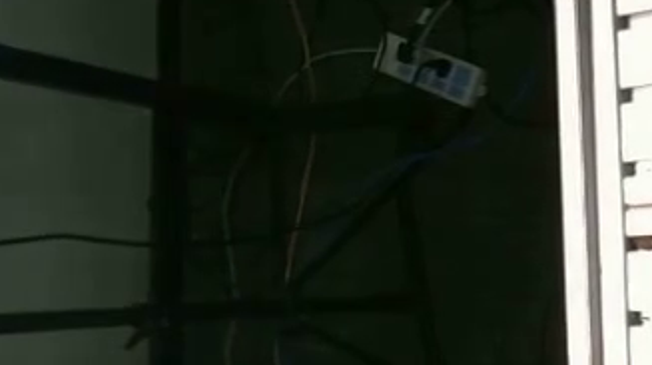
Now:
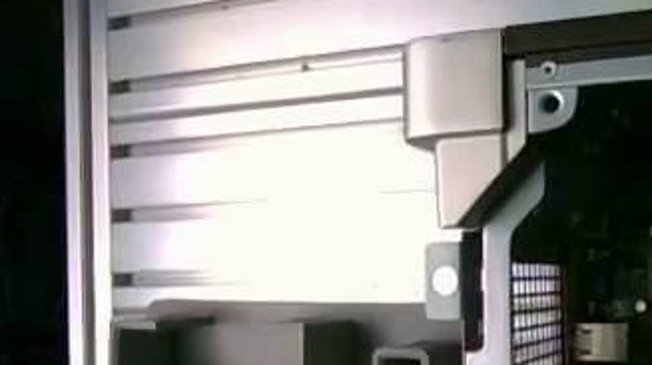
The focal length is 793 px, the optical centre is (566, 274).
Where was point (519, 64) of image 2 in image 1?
out of view
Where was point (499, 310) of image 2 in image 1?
out of view
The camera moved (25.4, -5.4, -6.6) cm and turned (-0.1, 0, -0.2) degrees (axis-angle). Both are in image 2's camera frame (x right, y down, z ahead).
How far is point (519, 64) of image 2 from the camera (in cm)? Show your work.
Match in image 1: out of view, so can't triangulate
Estimated depth ~ 20.8 cm
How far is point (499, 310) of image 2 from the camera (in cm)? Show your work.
Match in image 1: out of view, so can't triangulate
Estimated depth ~ 22.1 cm
